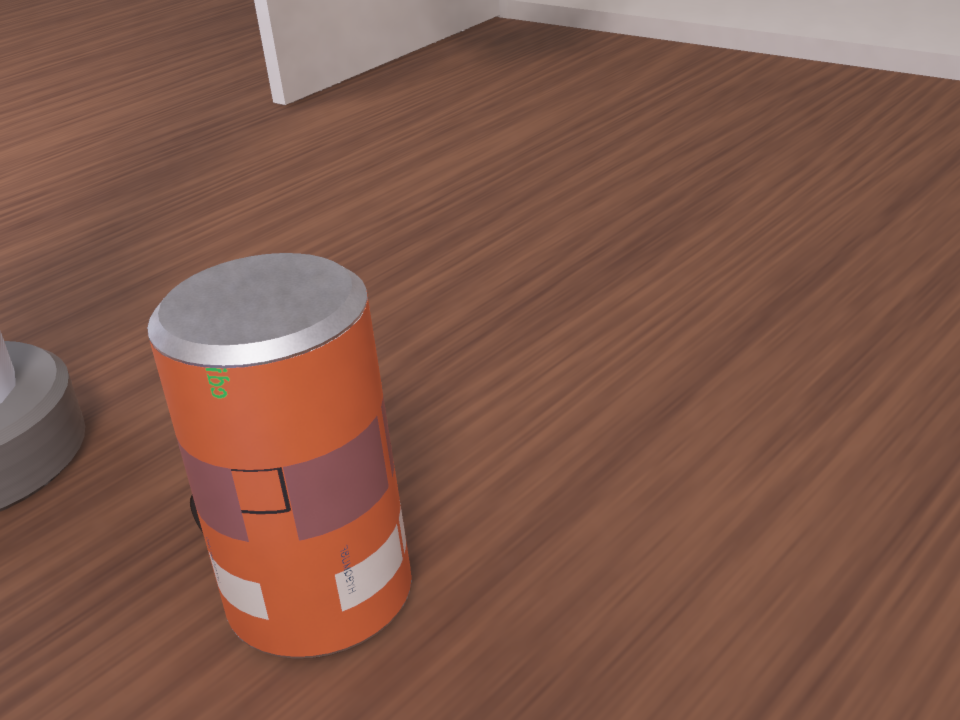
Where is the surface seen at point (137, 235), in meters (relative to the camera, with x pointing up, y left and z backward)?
(0.077, 0.212, -0.690)

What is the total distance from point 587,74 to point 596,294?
1.211 feet

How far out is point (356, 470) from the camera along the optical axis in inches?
13.49

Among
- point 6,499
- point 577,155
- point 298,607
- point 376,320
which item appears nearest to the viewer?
point 298,607

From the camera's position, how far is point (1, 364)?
46.5cm

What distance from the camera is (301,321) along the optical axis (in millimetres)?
319

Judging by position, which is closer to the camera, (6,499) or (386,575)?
(386,575)

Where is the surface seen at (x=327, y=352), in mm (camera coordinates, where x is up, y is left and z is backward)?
(2, 43, -318)

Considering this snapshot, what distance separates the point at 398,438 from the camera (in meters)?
0.479

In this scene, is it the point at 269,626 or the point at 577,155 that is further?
the point at 577,155

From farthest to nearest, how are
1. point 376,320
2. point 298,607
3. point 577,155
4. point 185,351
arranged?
point 577,155, point 376,320, point 298,607, point 185,351

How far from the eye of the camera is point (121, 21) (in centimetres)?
118.0

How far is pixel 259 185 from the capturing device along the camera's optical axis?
29.30 inches

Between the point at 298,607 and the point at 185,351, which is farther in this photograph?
the point at 298,607

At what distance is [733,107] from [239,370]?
1.878 ft

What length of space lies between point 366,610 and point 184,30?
0.900 m

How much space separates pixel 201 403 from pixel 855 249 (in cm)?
39.6

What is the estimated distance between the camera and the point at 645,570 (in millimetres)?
396

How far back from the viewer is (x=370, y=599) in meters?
0.367

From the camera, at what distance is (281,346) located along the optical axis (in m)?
0.311

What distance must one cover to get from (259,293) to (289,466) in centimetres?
5.3

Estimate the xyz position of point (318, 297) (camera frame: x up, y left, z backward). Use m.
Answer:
(0.019, 0.048, -0.331)

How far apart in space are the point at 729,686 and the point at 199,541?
206mm
